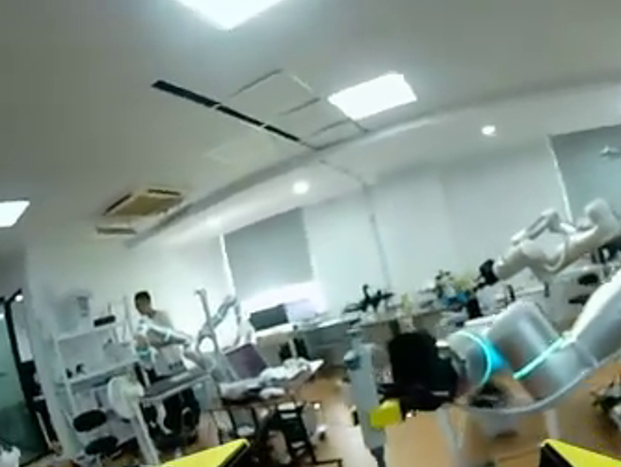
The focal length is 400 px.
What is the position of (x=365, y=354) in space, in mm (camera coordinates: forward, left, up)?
(435, -61, -138)

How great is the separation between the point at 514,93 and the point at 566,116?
1.098 metres

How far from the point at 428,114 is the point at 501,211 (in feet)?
6.386

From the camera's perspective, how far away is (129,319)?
15.326 ft

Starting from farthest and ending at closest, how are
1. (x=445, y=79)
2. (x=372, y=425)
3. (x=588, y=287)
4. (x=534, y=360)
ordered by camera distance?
(x=588, y=287)
(x=445, y=79)
(x=534, y=360)
(x=372, y=425)

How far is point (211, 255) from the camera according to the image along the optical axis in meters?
6.709

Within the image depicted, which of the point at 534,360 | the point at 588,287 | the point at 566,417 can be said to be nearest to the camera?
the point at 534,360

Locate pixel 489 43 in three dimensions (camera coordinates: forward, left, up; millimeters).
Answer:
(2405, -1184, 1427)

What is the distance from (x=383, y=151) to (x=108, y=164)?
2.847 metres

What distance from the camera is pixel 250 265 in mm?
6233

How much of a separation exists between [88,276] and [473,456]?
4.825 m

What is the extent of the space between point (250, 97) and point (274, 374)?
1886mm

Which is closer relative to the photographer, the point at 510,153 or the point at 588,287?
the point at 588,287

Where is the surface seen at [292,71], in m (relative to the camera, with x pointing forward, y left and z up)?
(2.511, 0.158, 1.090)

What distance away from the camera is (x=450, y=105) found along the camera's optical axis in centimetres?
349.0

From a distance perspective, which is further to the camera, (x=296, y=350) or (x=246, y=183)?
(x=296, y=350)

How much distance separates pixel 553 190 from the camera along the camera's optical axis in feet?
14.521

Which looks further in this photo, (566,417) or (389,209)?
(389,209)

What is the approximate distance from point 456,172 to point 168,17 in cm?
428.0

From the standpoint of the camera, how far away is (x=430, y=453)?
2.154 meters

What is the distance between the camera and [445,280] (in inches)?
153.76

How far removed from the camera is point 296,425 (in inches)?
106.60

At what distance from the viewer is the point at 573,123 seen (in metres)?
3.978
